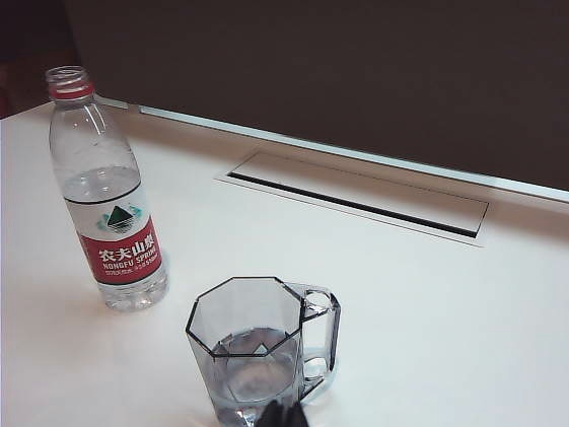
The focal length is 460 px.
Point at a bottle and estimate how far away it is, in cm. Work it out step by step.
Position in the image: (93, 161)
Edges: (57, 68), (147, 306)
Size in the image = sqrt((147 - 57)^2 + (306 - 68)^2) = 254 px
True size ≈ 22.8 cm
Depth = focal length * true size / size in the image = 460 * 22.8 / 254 = 41.3 cm
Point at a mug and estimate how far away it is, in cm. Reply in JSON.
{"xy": [256, 355], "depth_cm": 28.9}
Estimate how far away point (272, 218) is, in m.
0.608
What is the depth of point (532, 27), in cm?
53.4
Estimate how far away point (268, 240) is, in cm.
56.6
